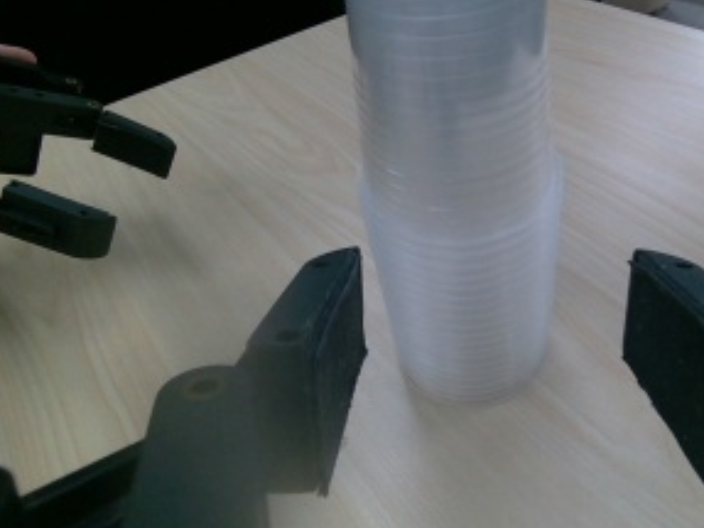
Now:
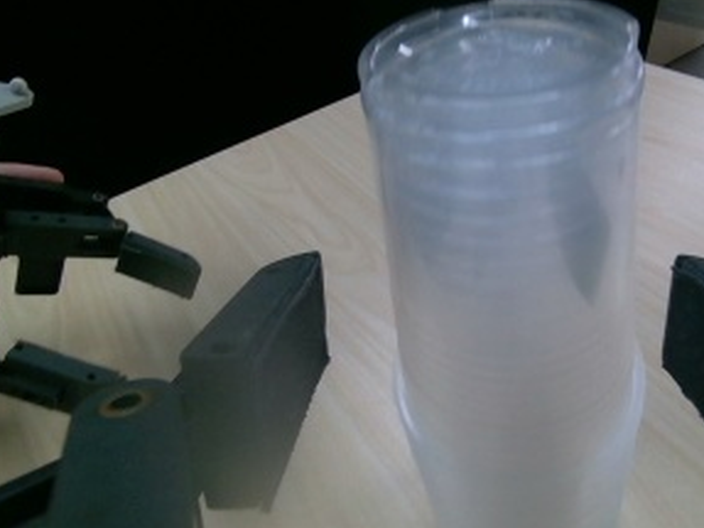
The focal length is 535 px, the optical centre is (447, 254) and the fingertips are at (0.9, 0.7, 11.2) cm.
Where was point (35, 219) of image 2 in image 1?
[14, 91]
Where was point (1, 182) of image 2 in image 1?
out of view
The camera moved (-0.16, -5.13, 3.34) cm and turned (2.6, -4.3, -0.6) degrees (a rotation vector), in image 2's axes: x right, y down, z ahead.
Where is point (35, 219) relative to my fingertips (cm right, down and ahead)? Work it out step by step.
Match in image 1: (14, 91)
Lens distortion: small
Without the rotation = (14, 91) rotated by (-2.6, 4.3, 0.6) degrees = (83, 121)
Shift in y = 121 - 219 = -98 px
Pixels from centre = 121 - 254 = -133 px
Depth = (focal length * move down - pixels from centre * move ahead) / shift = (535 * (-5.13) - (-133) * 3.34) / (-98) = (-2744.55 - (-444.22)) / (-98) = -2300.33 / (-98) = 23.5 cm
Right of the camera ≈ -18.3 cm
Down from the camera ≈ -1.6 cm
From the fingertips = (right, down, depth) - fingertips = (-18.3, -1.6, 23.5) - (0.9, 0.7, 11.2) = (-19.2, -2.3, 12.3) cm
Would the fingertips close on that exact spot? no
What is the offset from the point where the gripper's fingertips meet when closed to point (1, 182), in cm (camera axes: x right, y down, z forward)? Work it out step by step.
Match in image 1: out of view, so can't triangulate
Estimated depth ≈ 24.0 cm
Right of the camera ≈ -20.3 cm
Down from the camera ≈ -3.3 cm
From the fingertips = (right, down, depth) - fingertips = (-20.3, -3.3, 24.0) - (0.9, 0.7, 11.2) = (-21.2, -4.0, 12.8) cm
Would the fingertips close on that exact spot? no
